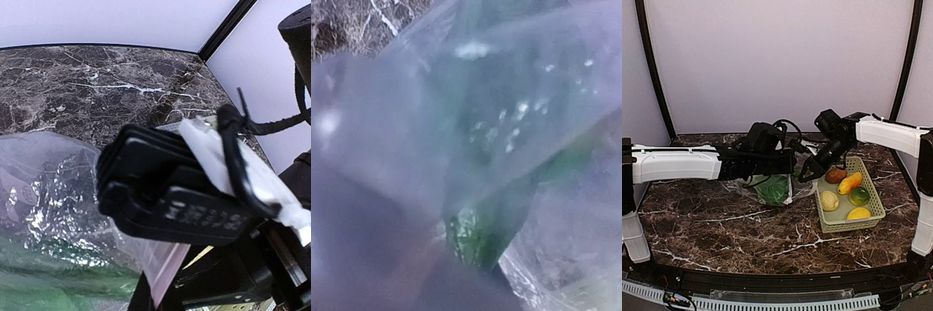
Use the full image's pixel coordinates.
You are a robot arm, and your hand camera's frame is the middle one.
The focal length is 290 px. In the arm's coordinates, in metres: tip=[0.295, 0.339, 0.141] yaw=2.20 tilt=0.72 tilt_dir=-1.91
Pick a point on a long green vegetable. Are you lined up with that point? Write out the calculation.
Long green vegetable: at (490, 132)
Going straight down, the gripper lands at: (542, 211)
Error right in the picture ≈ -0.040 m
Error up in the picture ≈ 0.062 m
Picture right, in the arm's axes = (cos(yaw), sin(yaw)) = (cos(2.20), sin(2.20)) = (-0.589, 0.808)
Picture up, in the arm's axes = (-sin(yaw), cos(yaw)) = (-0.808, -0.589)
Move = error right × picture right + error up × picture up = -0.040 × (-0.589, 0.808) + 0.062 × (-0.808, -0.589) = (-0.027, -0.069) m
Target = tip + move = (0.295, 0.339) + (-0.027, -0.069) = (0.268, 0.270) m
Distance to move = √((-0.027)² + (-0.069)²) = 0.074 m
Lined up (within 0.02 m)? 0.074 ≥ 0.02, so no
